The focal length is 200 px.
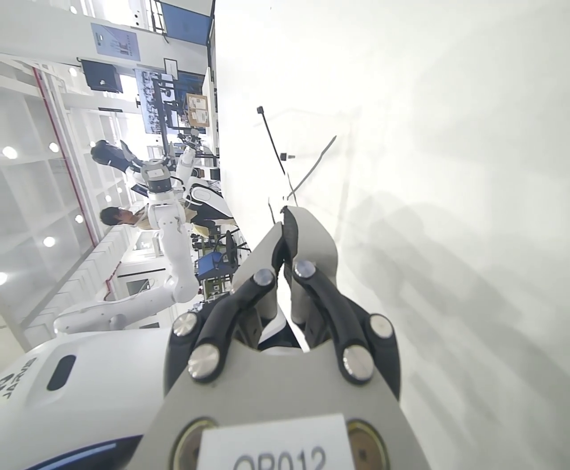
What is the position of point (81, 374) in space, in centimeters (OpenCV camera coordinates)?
(-41.7, 29.6, 37.6)

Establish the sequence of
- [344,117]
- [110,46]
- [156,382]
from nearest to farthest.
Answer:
1. [344,117]
2. [156,382]
3. [110,46]

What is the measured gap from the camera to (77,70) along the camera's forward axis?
3161 mm

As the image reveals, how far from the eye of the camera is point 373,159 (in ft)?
0.375

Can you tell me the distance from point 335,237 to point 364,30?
128 mm

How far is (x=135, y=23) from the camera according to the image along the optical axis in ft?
11.322

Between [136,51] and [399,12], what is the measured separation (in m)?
5.055

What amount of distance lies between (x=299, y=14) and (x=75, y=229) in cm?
584.6

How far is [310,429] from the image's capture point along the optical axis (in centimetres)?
4.4

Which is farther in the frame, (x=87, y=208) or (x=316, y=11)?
(x=87, y=208)

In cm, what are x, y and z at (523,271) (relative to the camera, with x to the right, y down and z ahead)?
(7.1, 1.6, 6.3)

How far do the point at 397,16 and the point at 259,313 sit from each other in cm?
14.9

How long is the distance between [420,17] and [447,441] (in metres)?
0.184

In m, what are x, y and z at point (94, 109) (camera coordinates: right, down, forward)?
(-3.729, -2.027, 3.604)

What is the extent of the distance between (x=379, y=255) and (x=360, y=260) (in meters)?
0.017

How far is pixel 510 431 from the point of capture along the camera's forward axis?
67mm

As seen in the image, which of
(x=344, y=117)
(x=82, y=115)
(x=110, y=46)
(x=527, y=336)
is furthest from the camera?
(x=82, y=115)

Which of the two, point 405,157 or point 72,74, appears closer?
point 405,157

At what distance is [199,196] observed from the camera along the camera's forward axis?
1616 millimetres

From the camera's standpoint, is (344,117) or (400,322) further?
(344,117)

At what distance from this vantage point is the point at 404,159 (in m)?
0.097

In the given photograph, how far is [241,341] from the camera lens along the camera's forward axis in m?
0.072

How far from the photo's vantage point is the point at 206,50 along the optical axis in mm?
3814
